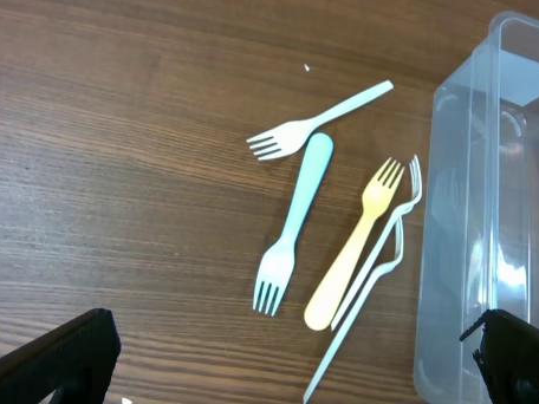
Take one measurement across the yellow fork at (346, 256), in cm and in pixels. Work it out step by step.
True size ≈ 16.3 cm
Opposite edges: (312, 327), (394, 161)
Size in pixels = √((394 − 312)² + (327 − 161)²) = 185 px
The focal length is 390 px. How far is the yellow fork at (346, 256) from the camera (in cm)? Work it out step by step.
Depth = focal length × true size ÷ size in pixels = 390 × 16.3 ÷ 185 = 34.4 cm
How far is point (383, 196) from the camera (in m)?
0.336
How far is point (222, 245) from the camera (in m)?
0.296
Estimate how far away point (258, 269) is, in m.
0.298
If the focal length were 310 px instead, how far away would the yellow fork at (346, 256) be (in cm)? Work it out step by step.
Depth = focal length × true size ÷ size in pixels = 310 × 16.3 ÷ 185 = 27.3 cm
